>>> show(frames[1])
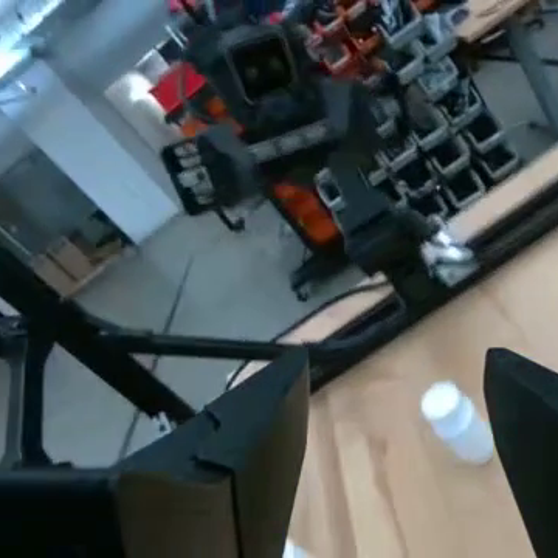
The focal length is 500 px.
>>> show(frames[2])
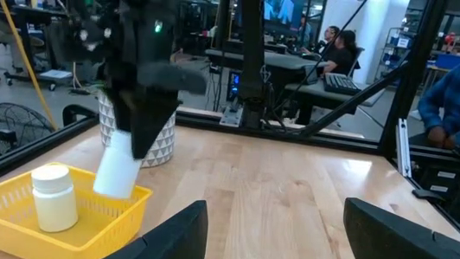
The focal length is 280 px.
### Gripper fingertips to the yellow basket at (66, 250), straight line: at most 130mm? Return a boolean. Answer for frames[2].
false

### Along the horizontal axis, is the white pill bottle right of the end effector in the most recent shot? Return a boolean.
false

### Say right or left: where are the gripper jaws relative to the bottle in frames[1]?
left

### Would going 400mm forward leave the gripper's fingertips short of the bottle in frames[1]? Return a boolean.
false

